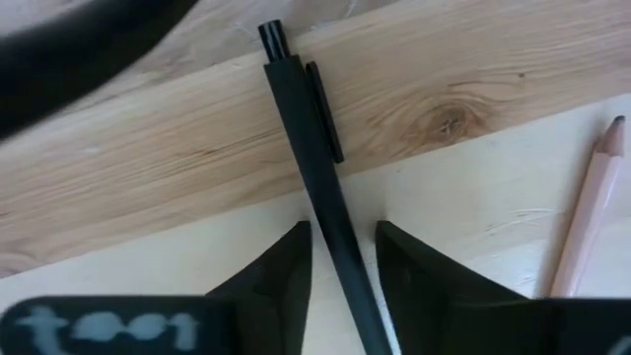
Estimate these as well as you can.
From the viewpoint of this photo, the slim black pen at (315,138) is 8.4 cm away.
The photo places pixel (330,35) at a depth of 7.9 cm.
From where the picture was taken, pixel (287,201) is about 9.7 cm away.
The distance from the camera to pixel (339,140) is 8.9 cm.
Seen from the camera, pixel (294,94) lies at a depth of 7.9 cm.
